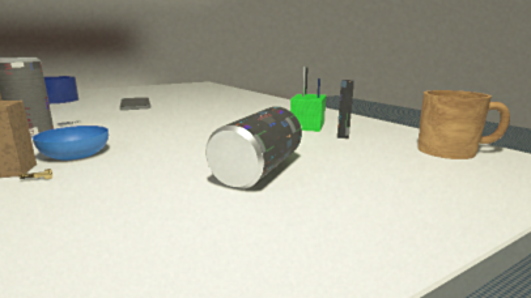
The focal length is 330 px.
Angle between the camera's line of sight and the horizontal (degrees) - 18 deg
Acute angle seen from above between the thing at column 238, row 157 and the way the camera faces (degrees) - 24 deg
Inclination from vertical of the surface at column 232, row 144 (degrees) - 0 deg
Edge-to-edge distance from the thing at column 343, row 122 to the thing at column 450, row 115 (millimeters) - 93 millimeters
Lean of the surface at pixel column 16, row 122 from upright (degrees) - 1 deg
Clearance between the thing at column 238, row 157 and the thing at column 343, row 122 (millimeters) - 118 millimeters
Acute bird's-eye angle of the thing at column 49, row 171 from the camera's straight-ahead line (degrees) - 73 deg
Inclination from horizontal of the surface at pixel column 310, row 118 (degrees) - 90 deg
